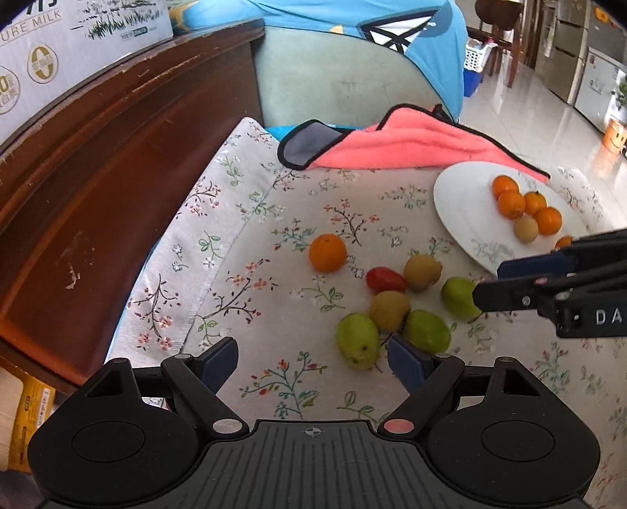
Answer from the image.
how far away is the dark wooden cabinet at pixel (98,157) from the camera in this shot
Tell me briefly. Estimated at 0.148 metres.
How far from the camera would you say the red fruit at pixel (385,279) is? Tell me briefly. Somewhere near 0.206 metres.
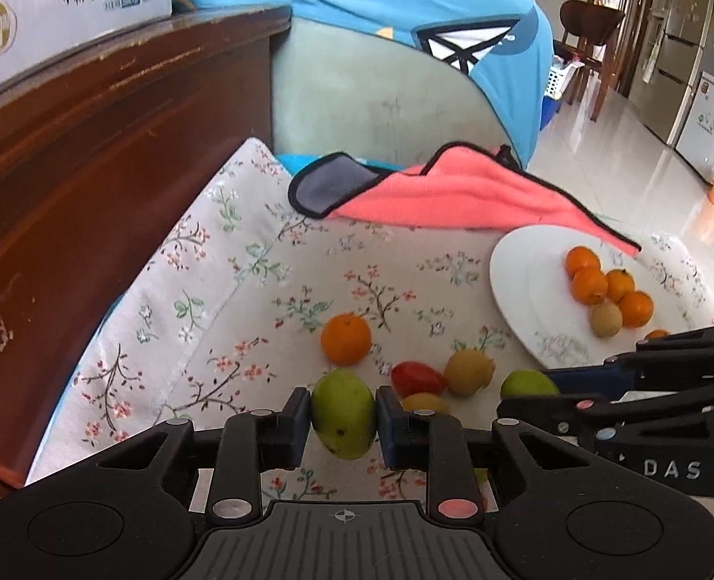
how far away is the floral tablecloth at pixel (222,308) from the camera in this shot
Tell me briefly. Estimated at 0.252 metres.
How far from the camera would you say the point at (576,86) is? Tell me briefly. Somewhere near 2.157 metres.
